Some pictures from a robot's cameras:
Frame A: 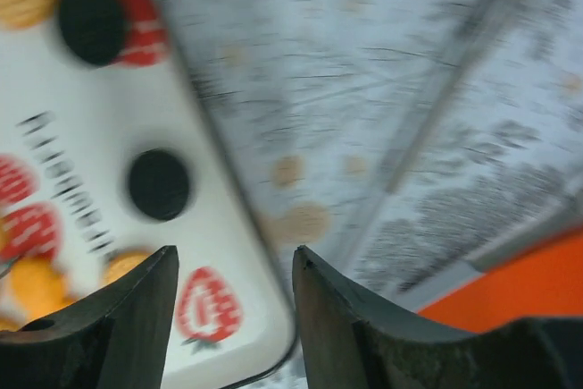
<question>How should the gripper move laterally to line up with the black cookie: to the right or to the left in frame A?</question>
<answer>left</answer>
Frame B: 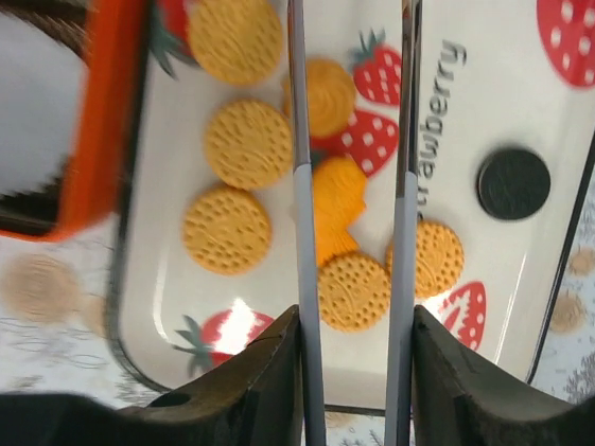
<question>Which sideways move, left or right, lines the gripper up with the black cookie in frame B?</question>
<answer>right</answer>
